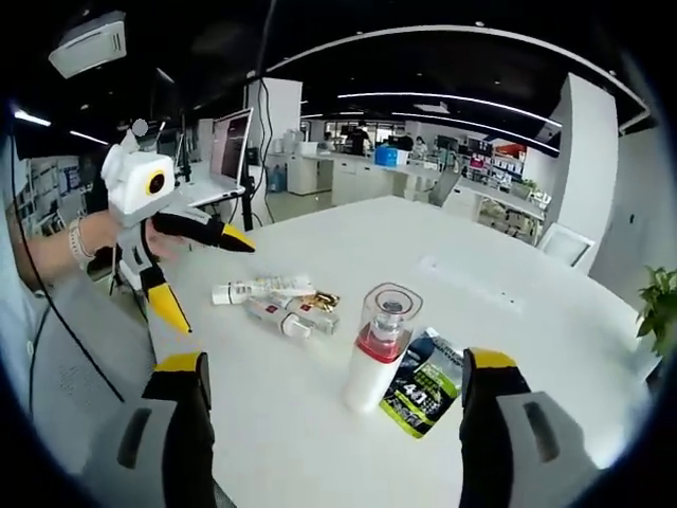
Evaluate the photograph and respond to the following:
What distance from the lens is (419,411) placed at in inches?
8.16

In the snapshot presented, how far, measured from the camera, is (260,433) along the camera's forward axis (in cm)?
17.8

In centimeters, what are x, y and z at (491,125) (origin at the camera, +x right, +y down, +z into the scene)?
(380.9, -314.9, 379.1)

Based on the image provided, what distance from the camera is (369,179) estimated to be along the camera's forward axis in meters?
2.732

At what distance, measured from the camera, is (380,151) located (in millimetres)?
2624

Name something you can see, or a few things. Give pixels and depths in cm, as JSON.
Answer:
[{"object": "white pump bottle", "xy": [377, 351], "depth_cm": 15.7}, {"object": "white table", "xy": [508, 307], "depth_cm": 37.5}, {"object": "dark sachet", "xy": [423, 381], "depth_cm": 24.4}]

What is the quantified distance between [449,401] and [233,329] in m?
0.332

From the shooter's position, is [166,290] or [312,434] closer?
[166,290]

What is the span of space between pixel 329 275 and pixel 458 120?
588.2cm

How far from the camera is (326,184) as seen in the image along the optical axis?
3991 mm

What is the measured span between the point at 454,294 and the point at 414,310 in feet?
1.126

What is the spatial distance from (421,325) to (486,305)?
17.8 centimetres

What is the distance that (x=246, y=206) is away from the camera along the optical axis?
2.569 feet

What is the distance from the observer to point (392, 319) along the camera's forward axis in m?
0.147

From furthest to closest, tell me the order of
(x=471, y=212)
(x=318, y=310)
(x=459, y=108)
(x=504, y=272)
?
(x=459, y=108), (x=471, y=212), (x=504, y=272), (x=318, y=310)

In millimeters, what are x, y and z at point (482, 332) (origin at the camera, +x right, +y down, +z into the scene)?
(265, 143, 320)

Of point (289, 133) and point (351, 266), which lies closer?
point (351, 266)

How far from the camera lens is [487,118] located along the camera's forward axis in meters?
3.766
